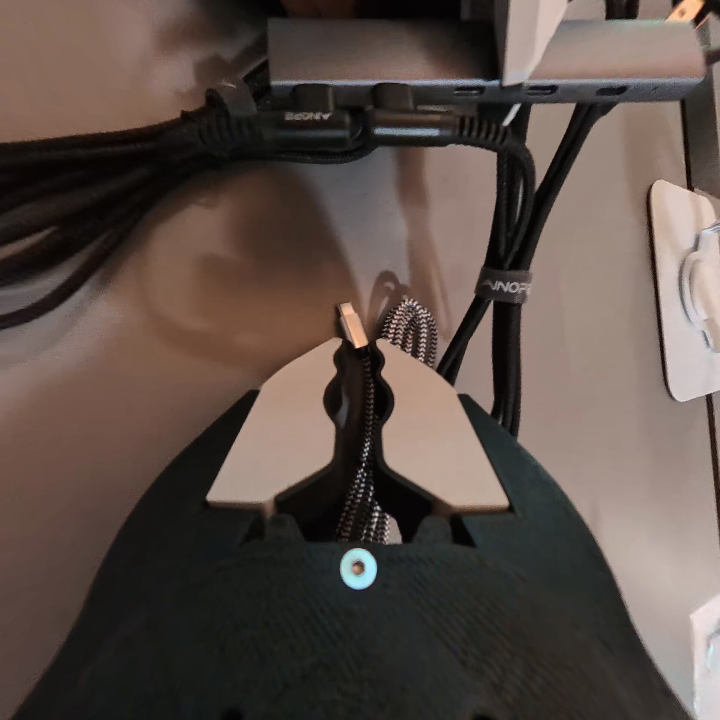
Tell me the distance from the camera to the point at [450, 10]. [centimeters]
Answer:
approximately 10.5 cm
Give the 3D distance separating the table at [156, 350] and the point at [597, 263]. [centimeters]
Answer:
approximately 32.2 cm
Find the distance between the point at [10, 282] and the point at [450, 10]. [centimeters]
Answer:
approximately 17.4 cm
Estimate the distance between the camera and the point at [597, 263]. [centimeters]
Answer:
approximately 25.6 cm
